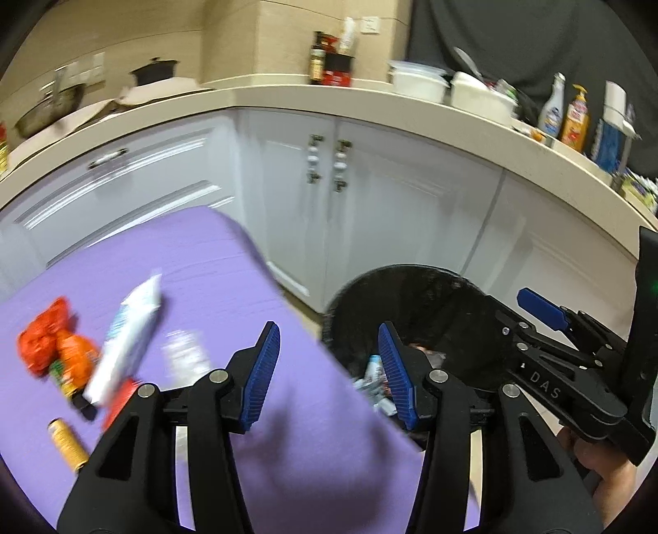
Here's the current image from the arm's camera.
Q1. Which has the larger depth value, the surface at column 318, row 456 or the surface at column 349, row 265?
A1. The more distant is the surface at column 349, row 265.

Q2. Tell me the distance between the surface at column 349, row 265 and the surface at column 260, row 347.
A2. 57.0 centimetres

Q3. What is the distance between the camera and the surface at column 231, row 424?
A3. Close to 6.1 centimetres.

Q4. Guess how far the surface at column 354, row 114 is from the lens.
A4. Roughly 41.0 centimetres.

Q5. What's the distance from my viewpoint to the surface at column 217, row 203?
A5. 78.7 centimetres.

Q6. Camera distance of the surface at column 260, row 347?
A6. Roughly 9.6 centimetres.

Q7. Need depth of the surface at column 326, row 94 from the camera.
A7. I'd estimate 41.8 centimetres.

